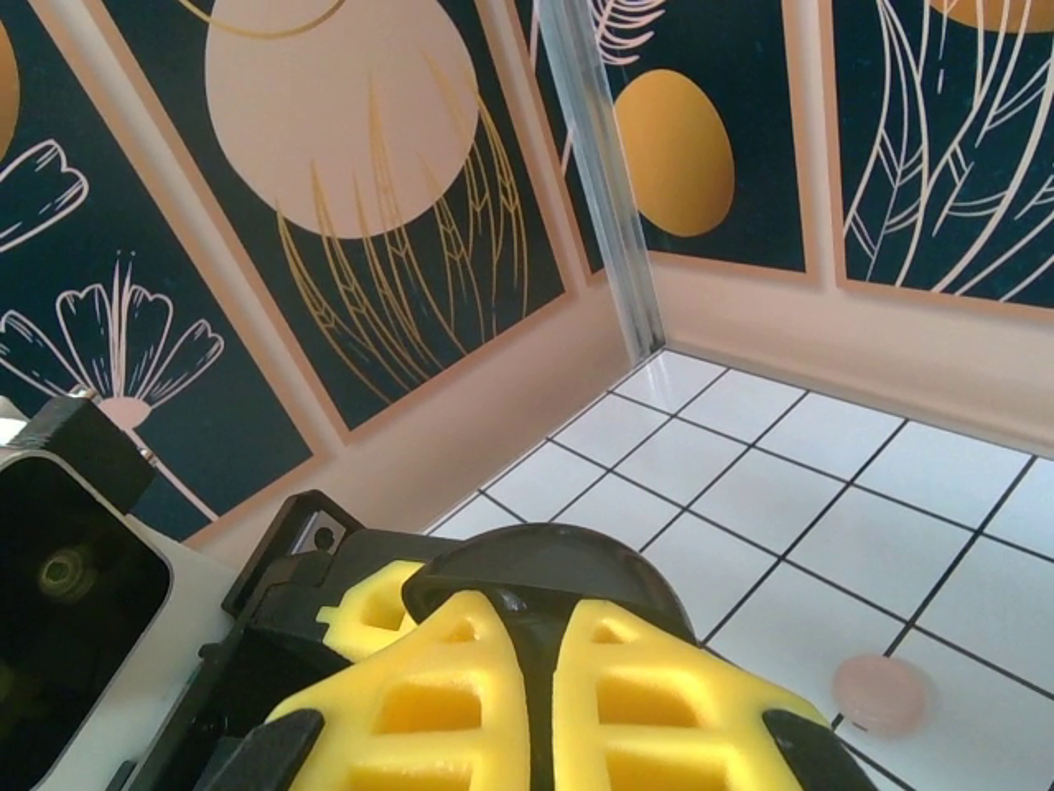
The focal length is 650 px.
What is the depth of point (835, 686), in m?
0.412
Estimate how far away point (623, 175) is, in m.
0.756
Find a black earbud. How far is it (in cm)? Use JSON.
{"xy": [559, 615], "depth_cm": 8.5}
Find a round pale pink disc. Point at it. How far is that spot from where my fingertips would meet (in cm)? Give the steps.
Where the fingertips would meet: pixel (541, 642), depth ~ 9.3 cm
Round pale pink disc: pixel (881, 694), depth ~ 39.9 cm
Ahead = object depth - fingertip depth = 39.9 - 9.3 = 30.6 cm
Right of the fingertips ~ 21.8 cm
Down from the fingertips ~ 14.6 cm
Distance = sqrt(ahead**2 + right**2 + down**2) = sqrt(30.6**2 + 21.8**2 + 14.6**2) = 40.3 cm
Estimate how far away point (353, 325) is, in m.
0.648
